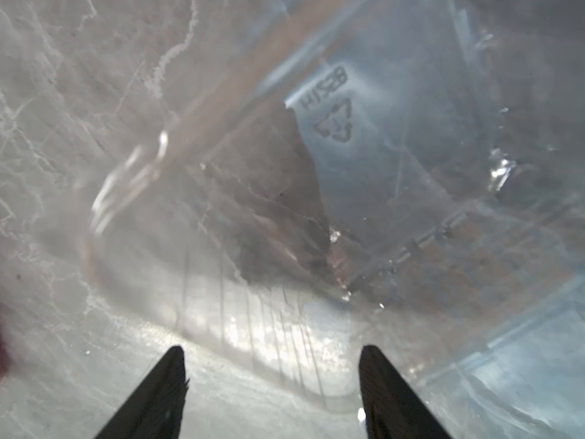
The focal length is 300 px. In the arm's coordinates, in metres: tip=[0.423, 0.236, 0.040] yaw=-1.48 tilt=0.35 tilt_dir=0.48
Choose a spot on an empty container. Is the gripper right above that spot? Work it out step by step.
Empty container: at (262, 328)
Spot straight below the gripper: (284, 318)
Error right in the image ~ -0.009 m
Error up in the image ~ -0.004 m
Image right, in the arm's axes = (cos(yaw), sin(yaw)) = (cos(-1.48), sin(-1.48)) = (0.091, -0.996)
Image up, in the arm's axes = (-sin(yaw), cos(yaw)) = (0.996, 0.091)
Move = error right * image right + error up * image up = -0.009 * (0.091, -0.996) + (-0.004) * (0.996, 0.091) = (-0.005, 0.009) m
New position = tip + move = (0.423, 0.236) + (-0.005, 0.009) = (0.418, 0.245) m
Distance to move = sqrt((-0.005)**2 + 0.009**2) = 0.010 m
Lined up (within 0.02 m)? 0.010 < 0.02, so yes
